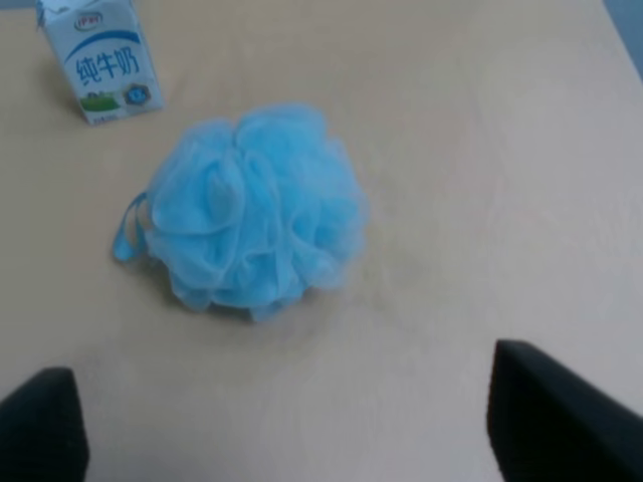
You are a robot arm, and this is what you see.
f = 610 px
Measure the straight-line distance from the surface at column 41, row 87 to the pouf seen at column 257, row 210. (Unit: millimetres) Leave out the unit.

300

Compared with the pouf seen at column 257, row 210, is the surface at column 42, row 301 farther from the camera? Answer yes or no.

yes

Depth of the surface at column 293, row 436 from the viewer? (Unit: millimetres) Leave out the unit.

371

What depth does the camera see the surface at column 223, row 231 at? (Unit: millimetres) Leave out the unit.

346

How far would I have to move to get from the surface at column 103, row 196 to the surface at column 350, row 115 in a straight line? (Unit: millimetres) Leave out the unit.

203

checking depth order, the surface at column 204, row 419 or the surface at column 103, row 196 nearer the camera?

surface at column 204, row 419

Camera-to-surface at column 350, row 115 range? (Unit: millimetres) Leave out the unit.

505

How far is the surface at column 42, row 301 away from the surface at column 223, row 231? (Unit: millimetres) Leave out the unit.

161

